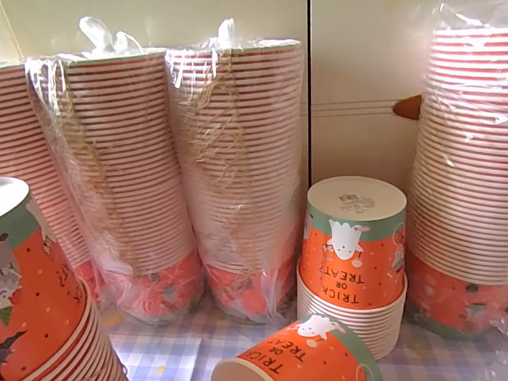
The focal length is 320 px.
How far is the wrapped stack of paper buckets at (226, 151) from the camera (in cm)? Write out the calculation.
Edges: (232, 19), (232, 314)
True size: about 42.6 cm
Apparent size = 314 - 19 = 295 px
Depth = focal length * true size / apparent size = 320 * 42.6 / 295 = 46.2 cm
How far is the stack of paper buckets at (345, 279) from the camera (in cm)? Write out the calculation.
Edges: (395, 186), (372, 353)
True size: about 25.5 cm
Apparent size = sqrt((395 - 372)^2 + (353 - 186)^2) = 169 px
Depth = focal length * true size / apparent size = 320 * 25.5 / 169 = 48.3 cm
